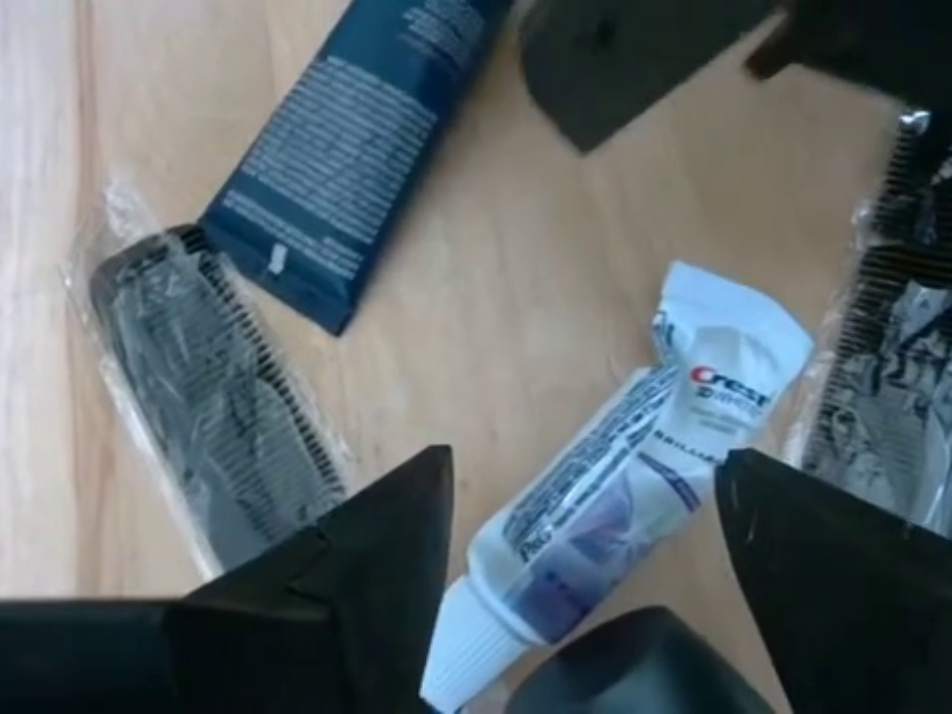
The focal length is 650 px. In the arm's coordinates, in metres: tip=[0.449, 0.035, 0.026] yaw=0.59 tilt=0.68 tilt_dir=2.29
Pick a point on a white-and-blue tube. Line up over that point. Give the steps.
White-and-blue tube: at (621, 473)
Where the gripper would land: (586, 480)
Error right in the picture ~ 0.006 m
Error up in the picture ~ 0.001 m
Picture right, in the arm's axes = (cos(yaw), sin(yaw)) = (cos(0.59), sin(0.59)) = (0.831, 0.556)
Picture up, in the arm's axes = (-sin(yaw), cos(yaw)) = (-0.556, 0.831)
Move = error right * picture right + error up * picture up = 0.006 * (0.831, 0.556) + 0.001 * (-0.556, 0.831) = (0.004, 0.004) m
New position = tip + move = (0.449, 0.035) + (0.004, 0.004) = (0.453, 0.039) m
Length of the move = sqrt(0.004**2 + 0.004**2) = 0.006 m
Lined up before the move (within 0.02 m)? 0.006 < 0.02, so yes
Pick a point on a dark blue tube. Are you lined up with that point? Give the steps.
Dark blue tube: at (361, 143)
Where the gripper would land: (586, 480)
Error right in the picture ~ -0.046 m
Error up in the picture ~ 0.071 m
Picture right, in the arm's axes = (cos(yaw), sin(yaw)) = (cos(0.59), sin(0.59)) = (0.831, 0.556)
Picture up, in the arm's axes = (-sin(yaw), cos(yaw)) = (-0.556, 0.831)
Move = error right * picture right + error up * picture up = -0.046 * (0.831, 0.556) + 0.071 * (-0.556, 0.831) = (-0.078, 0.033) m
New position = tip + move = (0.449, 0.035) + (-0.078, 0.033) = (0.371, 0.068) m
Length of the move = sqrt((-0.078)**2 + 0.033**2) = 0.085 m
Lined up (within 0.02 m)? 0.085 >= 0.02, so no
